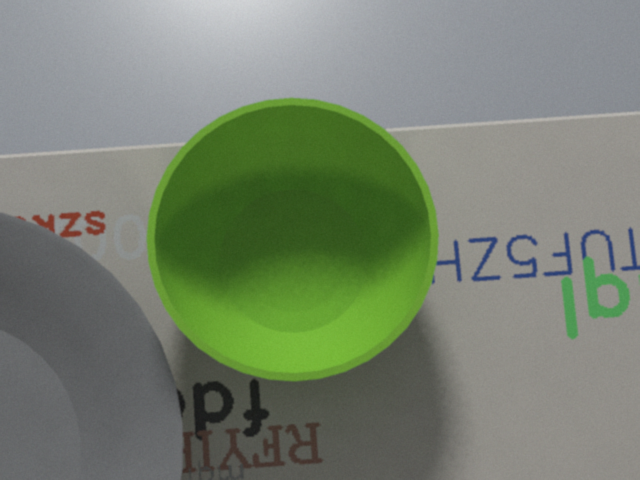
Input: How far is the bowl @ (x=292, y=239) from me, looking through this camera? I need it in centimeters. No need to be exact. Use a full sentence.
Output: In camera coordinates, the bowl @ (x=292, y=239) has a depth of 66 cm.
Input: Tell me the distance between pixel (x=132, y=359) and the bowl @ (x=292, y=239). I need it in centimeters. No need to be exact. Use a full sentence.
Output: Pixel (x=132, y=359) and the bowl @ (x=292, y=239) sit about 8 cm from each other.
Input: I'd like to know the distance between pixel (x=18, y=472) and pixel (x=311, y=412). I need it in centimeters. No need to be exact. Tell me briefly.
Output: The distance separating pixel (x=18, y=472) and pixel (x=311, y=412) is roughly 12 cm.
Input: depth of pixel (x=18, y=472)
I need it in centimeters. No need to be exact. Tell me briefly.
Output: The scene depth at pixel (x=18, y=472) is 64 cm.
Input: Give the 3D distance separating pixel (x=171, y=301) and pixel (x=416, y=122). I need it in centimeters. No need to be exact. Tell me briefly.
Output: The 3D distance between pixel (x=171, y=301) and pixel (x=416, y=122) comes to 102 cm.
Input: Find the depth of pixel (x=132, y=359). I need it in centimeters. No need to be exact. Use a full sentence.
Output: In this image, the depth of pixel (x=132, y=359) is roughly 64 cm.
